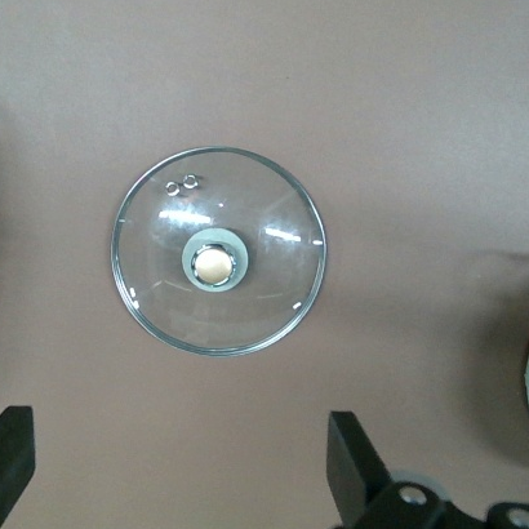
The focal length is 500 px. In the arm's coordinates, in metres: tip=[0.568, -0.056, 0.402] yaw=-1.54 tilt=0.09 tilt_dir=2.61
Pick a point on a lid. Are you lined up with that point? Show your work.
Lid: at (218, 243)
Going straight down, the gripper lands at: (218, 256)
Error right in the picture ≈ -0.001 m
Error up in the picture ≈ 0.012 m
Picture right, in the arm's axes = (cos(yaw), sin(yaw)) = (cos(-1.54), sin(-1.54)) = (0.031, -1.000)
Picture up, in the arm's axes = (-sin(yaw), cos(yaw)) = (1.000, 0.031)
Move = error right × picture right + error up × picture up = -0.001 × (0.031, -1.000) + 0.012 × (1.000, 0.031) = (0.012, 0.001) m
Goal = tip + move = (0.568, -0.056) + (0.012, 0.001) = (0.580, -0.055) m
Distance to move = √(0.012² + 0.001²) = 0.012 m
Lined up (within 0.02 m)? 0.012 < 0.02, so yes
